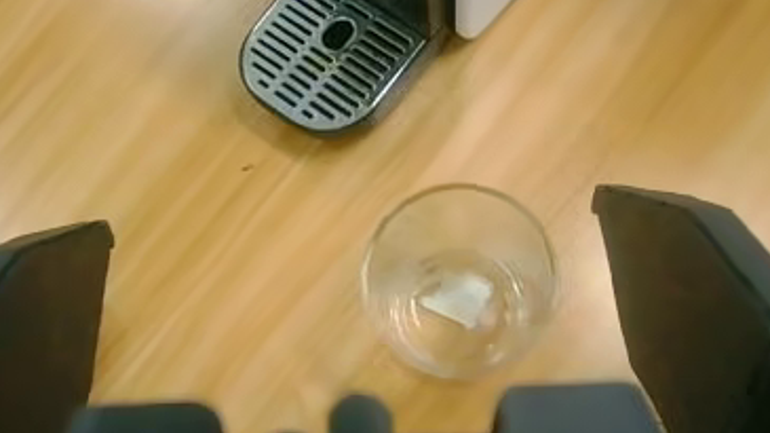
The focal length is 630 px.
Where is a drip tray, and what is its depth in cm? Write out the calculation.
Location: (325, 58)
Endpoints: (290, 119), (367, 3)
Span in pixels = sqrt((367 - 290)^2 + (119 - 3)^2) = 139 px
Real span: about 7.3 cm
Depth = focal length * real span / span in pixels = 630 * 7.3 / 139 = 33.1 cm
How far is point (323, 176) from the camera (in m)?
0.336
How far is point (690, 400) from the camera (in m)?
0.090
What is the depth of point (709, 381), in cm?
8.6
